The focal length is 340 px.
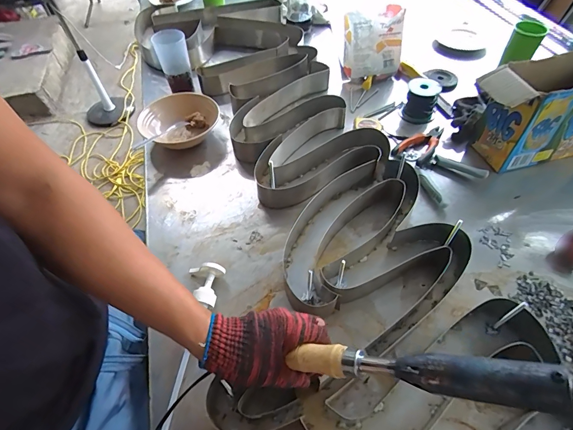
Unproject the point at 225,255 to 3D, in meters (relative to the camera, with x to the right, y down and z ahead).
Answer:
(-0.101, 0.067, 0.572)

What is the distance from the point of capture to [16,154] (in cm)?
31.1

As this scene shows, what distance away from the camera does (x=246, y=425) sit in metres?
0.421

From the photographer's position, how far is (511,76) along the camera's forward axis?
1.920ft

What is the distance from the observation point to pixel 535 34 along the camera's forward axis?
84.8 centimetres

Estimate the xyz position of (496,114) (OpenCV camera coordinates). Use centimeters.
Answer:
(39.0, -18.7, 63.8)

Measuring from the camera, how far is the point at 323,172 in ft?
2.102

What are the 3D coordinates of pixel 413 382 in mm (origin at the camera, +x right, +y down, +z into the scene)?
(108, 142, 291)

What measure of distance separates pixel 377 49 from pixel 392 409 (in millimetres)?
771

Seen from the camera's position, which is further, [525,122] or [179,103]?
[179,103]

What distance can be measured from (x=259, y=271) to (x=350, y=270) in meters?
0.145

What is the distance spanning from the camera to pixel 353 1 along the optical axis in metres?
1.197

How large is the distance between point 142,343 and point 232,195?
293 mm

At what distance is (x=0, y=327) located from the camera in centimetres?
24.9

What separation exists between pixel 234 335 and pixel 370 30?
2.497 ft

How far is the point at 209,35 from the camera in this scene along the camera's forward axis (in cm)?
100.8

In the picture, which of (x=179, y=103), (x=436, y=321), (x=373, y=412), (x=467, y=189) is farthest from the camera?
(x=179, y=103)

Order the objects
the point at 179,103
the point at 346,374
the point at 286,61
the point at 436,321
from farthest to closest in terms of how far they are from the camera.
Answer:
1. the point at 286,61
2. the point at 179,103
3. the point at 436,321
4. the point at 346,374

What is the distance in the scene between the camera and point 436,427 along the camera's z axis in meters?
0.410

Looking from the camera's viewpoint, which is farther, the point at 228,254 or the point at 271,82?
the point at 271,82

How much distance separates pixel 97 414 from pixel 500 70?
2.607 feet

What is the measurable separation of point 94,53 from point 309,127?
82.63 inches

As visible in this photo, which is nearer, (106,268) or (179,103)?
(106,268)
